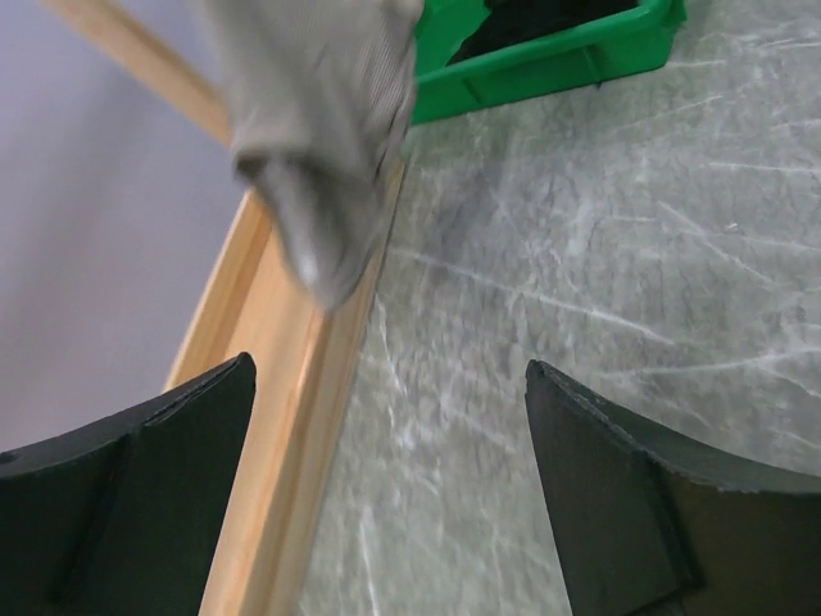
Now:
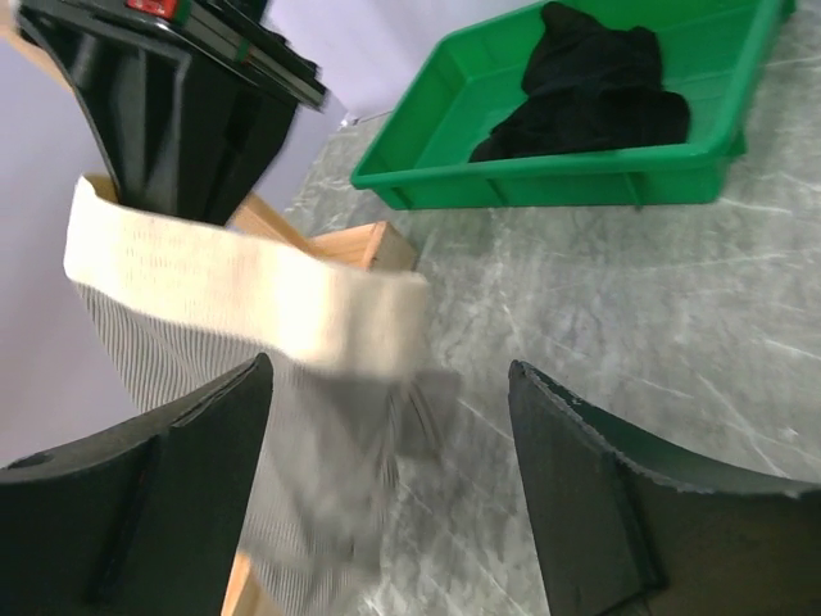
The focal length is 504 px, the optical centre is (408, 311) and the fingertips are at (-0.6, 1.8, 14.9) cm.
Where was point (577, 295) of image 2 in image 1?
[552, 165]
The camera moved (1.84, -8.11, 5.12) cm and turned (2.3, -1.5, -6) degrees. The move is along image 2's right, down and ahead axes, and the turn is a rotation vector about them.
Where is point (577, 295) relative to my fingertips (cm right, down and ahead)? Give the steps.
Match in image 1: (552, 165)
Lens distortion: small
Without the rotation = (552, 165) rotated by (-2.3, 1.5, 6) degrees = (578, 202)
Disparity in y = 202 − 295 = -93 px
Pixels from centre = 202 − 311 = -109 px
Depth = (focal length × move down − pixels from centre × move ahead) ÷ disparity = (504 × (-8.11) − (-109) × 5.12) ÷ (-93) = (-4087.44 − (-558.08)) ÷ (-93) = -3529.36 ÷ (-93) = 38.0 cm
Right of the camera = (x − centre x) × depth ÷ focal length = (577 − 408) × 38.0 ÷ 504 = 12.7 cm
Down from the camera = (y − centre y) × depth ÷ focal length = (295 − 311) × 38.0 ÷ 504 = -1.2 cm
From the fingertips = (right, down, depth) − fingertips = (12.7, -1.2, 38.0) − (-0.6, 1.8, 14.9) = (13.3, -3.0, 23.1) cm
Between the fingers? no
